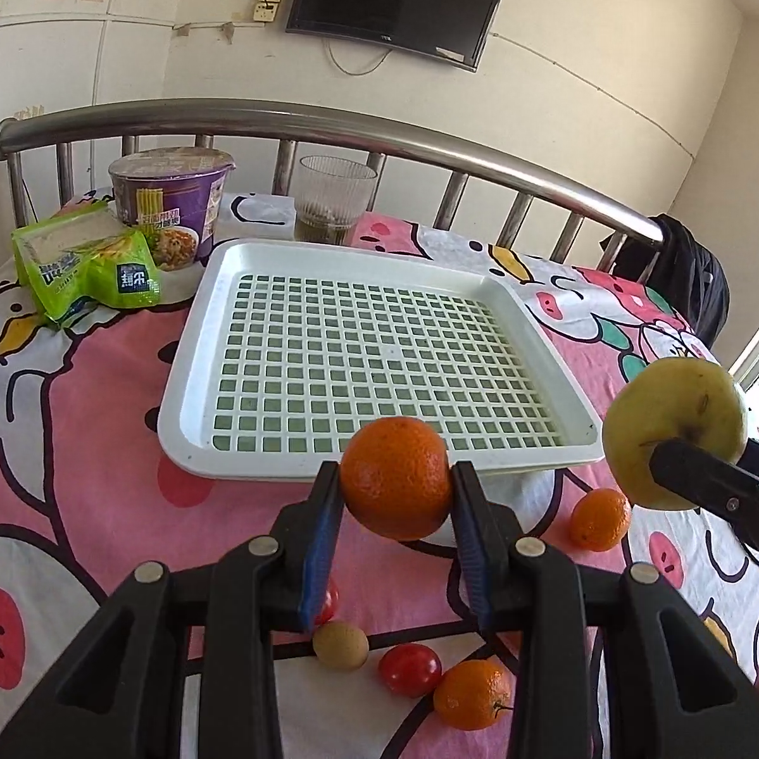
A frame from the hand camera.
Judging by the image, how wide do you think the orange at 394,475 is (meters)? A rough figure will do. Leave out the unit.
0.03
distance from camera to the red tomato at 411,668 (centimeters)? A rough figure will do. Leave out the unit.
14
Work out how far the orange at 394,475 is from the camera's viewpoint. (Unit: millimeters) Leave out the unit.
99
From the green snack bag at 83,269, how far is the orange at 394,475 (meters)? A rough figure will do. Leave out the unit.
0.30
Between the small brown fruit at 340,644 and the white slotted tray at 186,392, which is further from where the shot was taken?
white slotted tray
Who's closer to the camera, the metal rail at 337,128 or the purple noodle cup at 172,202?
purple noodle cup
